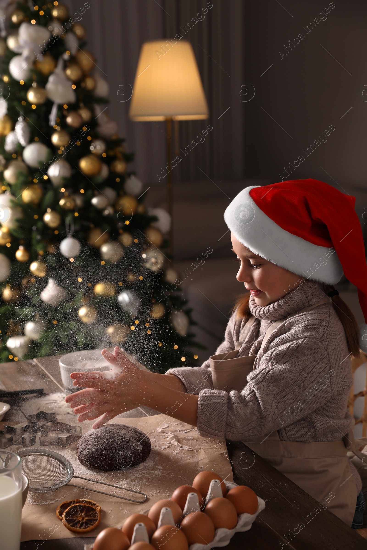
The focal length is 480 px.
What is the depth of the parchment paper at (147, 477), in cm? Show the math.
Edges: (21, 527), (226, 443)
Actual size ≈ 34.1 cm
Size in pixels = √((226 - 21)² + (527 - 443)²) = 222 px
Depth = focal length × actual size / size in pixels = 480 × 34.1 / 222 = 73.7 cm
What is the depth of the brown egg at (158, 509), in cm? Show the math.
Edges: (148, 513), (182, 513)
Actual size ≈ 4.3 cm
Size in pixels = 182 - 148 = 34 px
Depth = focal length × actual size / size in pixels = 480 × 4.3 / 34 = 60.7 cm
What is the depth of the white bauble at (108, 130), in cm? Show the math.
Edges: (99, 134), (117, 124)
Actual size ≈ 8.6 cm
Size in pixels = √((117 - 99)² + (134 - 124)²) = 21 px
Depth = focal length × actual size / size in pixels = 480 × 8.6 / 21 = 196.6 cm
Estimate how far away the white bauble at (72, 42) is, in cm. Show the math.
Edges: (66, 33), (75, 53)
Actual size ≈ 8.9 cm
Size in pixels = √((75 - 66)² + (53 - 33)²) = 22 px
Depth = focal length × actual size / size in pixels = 480 × 8.9 / 22 = 194.2 cm
